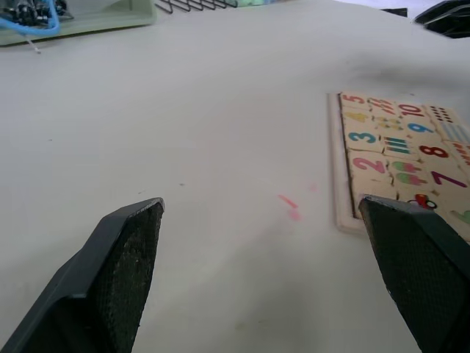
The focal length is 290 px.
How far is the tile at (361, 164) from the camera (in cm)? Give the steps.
True span ≈ 2.7 cm
Edge pixels: (348, 162), (386, 169)
Span in the image = √((386 − 348)² + (169 − 162)²) = 39 px
Distance from the camera = focal length × true span / span in the image = 290 × 2.7 / 39 = 20.1 cm
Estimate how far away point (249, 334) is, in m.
0.120
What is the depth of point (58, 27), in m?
0.350
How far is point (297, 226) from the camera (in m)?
0.167
